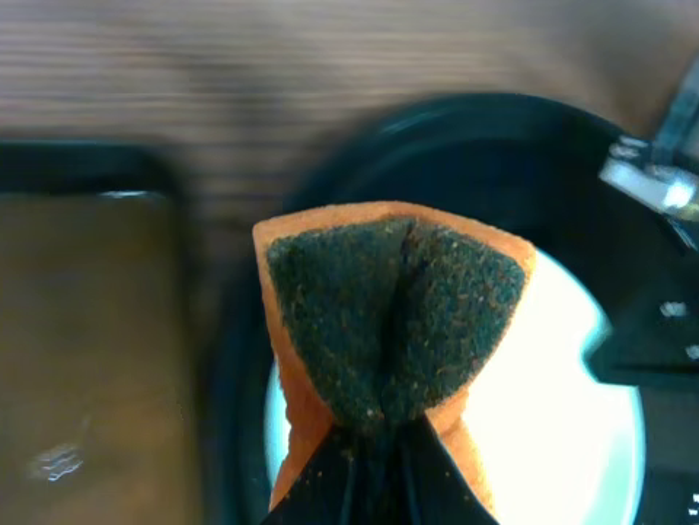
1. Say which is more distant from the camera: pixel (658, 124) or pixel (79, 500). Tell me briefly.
Between pixel (658, 124) and pixel (79, 500), the one lying at greater depth is pixel (658, 124).
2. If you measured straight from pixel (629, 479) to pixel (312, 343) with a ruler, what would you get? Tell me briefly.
distance from pixel (629, 479) to pixel (312, 343) is roughly 27 cm
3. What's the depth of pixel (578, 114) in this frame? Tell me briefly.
The distance between the lens and pixel (578, 114) is 29 cm.
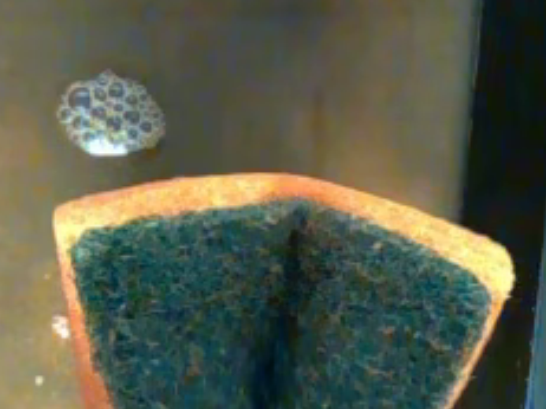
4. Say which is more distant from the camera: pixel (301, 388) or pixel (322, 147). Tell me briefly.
Between pixel (301, 388) and pixel (322, 147), the one lying at greater depth is pixel (322, 147).
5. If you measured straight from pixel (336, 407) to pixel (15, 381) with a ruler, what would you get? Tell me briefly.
distance from pixel (336, 407) to pixel (15, 381) is roughly 13 cm
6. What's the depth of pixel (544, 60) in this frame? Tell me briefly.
The distance between the lens and pixel (544, 60) is 17 cm.
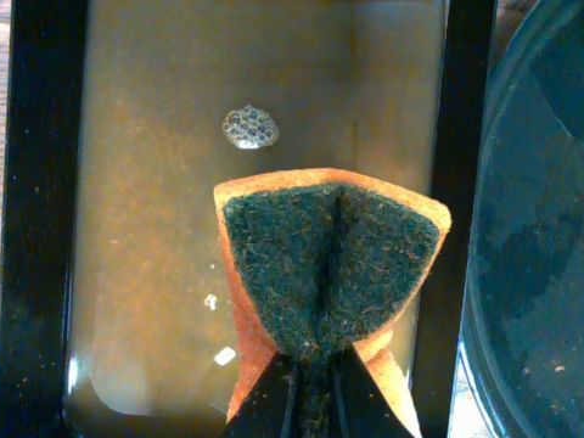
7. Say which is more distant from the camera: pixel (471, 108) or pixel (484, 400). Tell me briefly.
Between pixel (471, 108) and pixel (484, 400), the one lying at greater depth is pixel (484, 400).
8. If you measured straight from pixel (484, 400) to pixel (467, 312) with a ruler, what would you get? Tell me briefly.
distance from pixel (484, 400) to pixel (467, 312) is roughly 5 cm
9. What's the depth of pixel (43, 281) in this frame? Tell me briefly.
The distance between the lens and pixel (43, 281) is 18 cm.
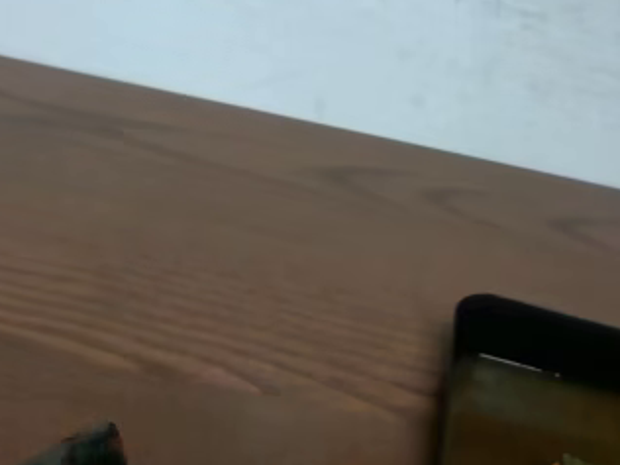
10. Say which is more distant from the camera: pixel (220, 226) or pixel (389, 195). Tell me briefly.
Between pixel (220, 226) and pixel (389, 195), the one lying at greater depth is pixel (389, 195).
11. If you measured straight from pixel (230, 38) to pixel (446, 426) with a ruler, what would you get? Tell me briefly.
distance from pixel (230, 38) to pixel (446, 426) is roughly 40 cm
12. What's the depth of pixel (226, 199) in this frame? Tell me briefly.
The distance between the lens and pixel (226, 199) is 48 cm.
